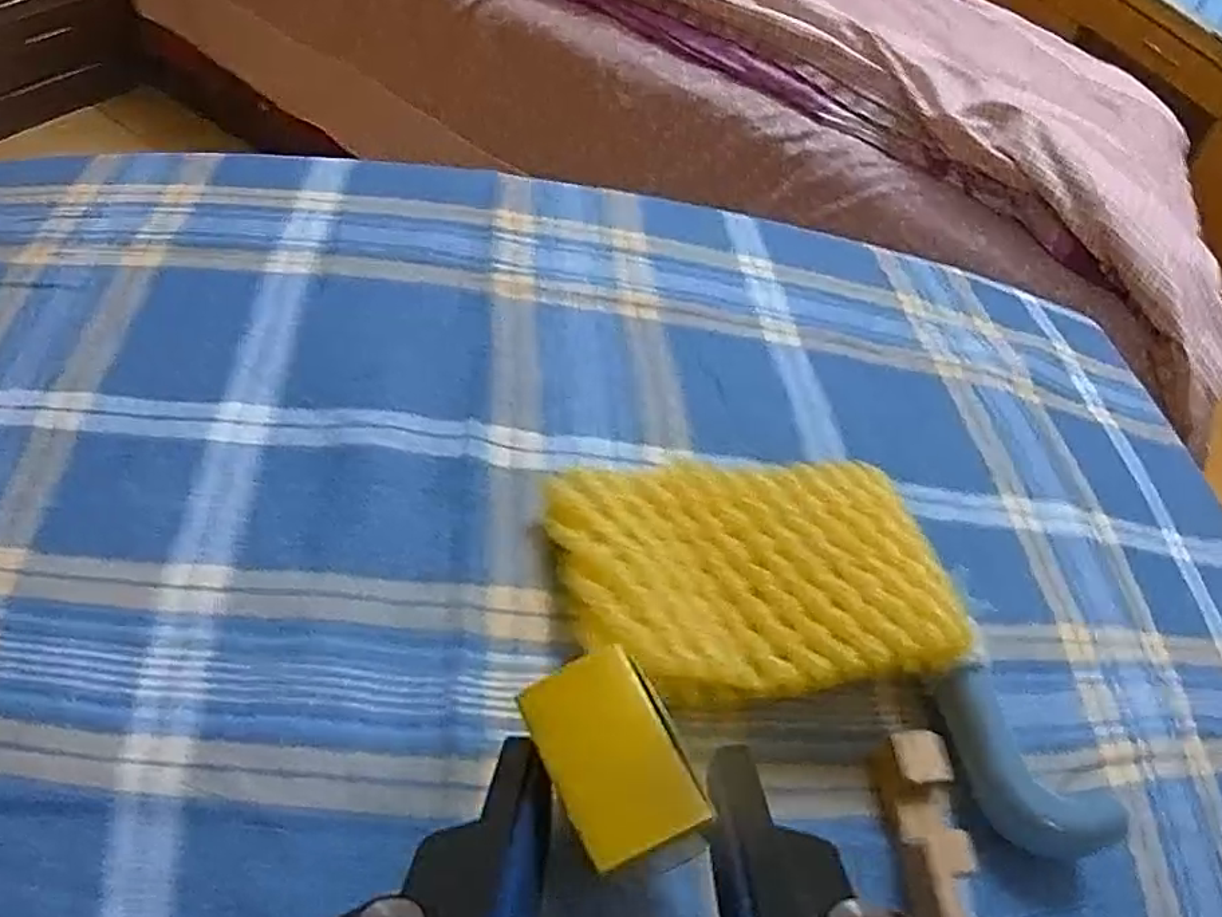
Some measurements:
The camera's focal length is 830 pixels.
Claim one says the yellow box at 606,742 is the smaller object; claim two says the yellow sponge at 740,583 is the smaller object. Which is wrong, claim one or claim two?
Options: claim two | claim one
claim two
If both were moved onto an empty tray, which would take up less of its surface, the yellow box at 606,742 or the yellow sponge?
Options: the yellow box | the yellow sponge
the yellow box
